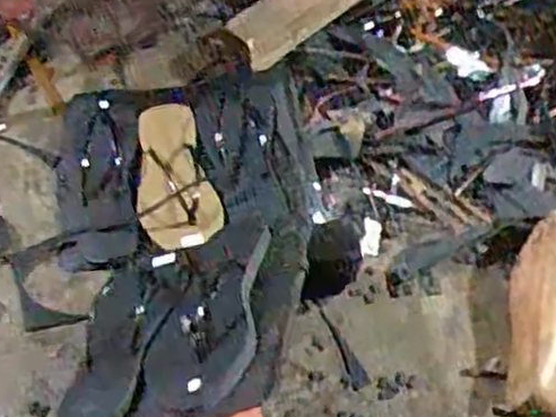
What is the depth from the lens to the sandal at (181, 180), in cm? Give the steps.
Opposite edges: (147, 109), (192, 247)
True size across the line of sight ≈ 17.2 cm
Apparent size = √((192 - 147)² + (247 - 109)²) = 145 px
Focal length ≈ 790 px
Depth = focal length · true size / apparent size = 790 · 17.2 / 145 = 93.7 cm
